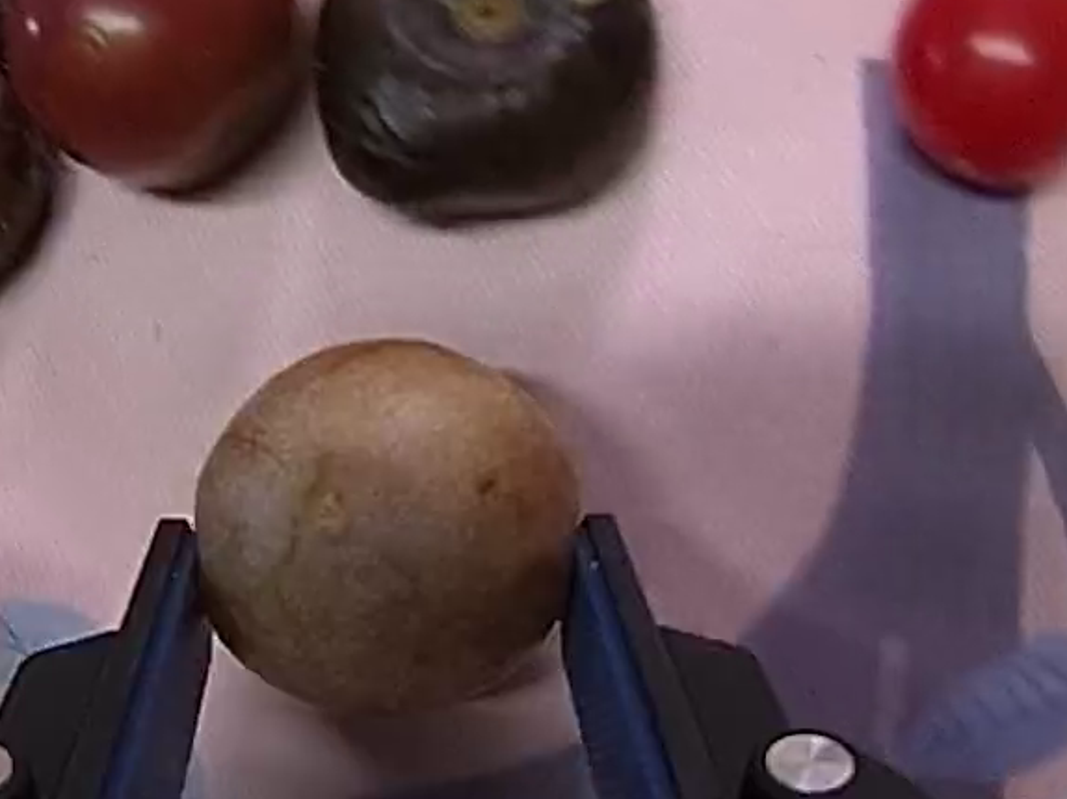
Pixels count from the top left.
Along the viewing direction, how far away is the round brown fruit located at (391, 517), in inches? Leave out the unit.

4.1

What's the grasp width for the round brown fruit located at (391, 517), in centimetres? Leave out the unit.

3.8

